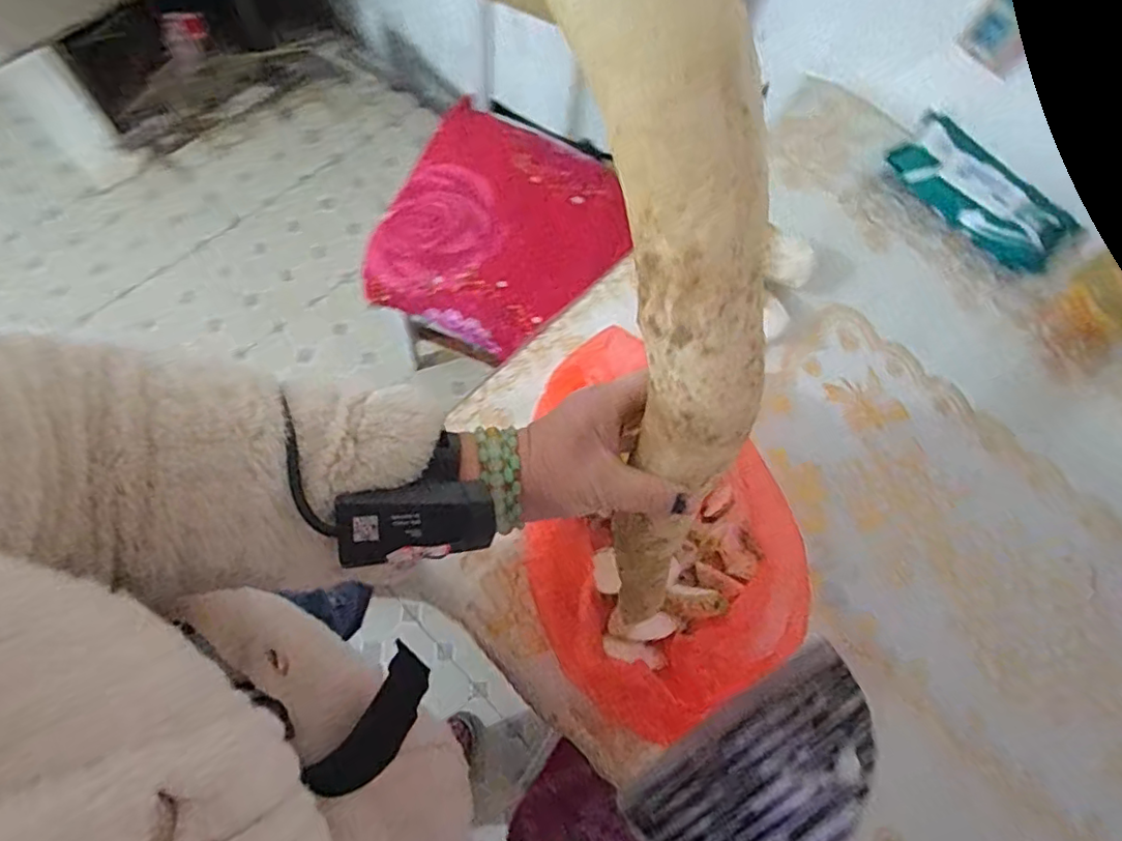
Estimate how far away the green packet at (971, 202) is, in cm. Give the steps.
Opposite edges: (903, 142), (1051, 260)
Real size ≈ 22.6 cm
Size in pixels = √((1051 - 903)² + (260 - 142)²) = 189 px
Focal length ≈ 600 px
Depth = focal length · real size / size in pixels = 600 · 22.6 / 189 = 71.7 cm
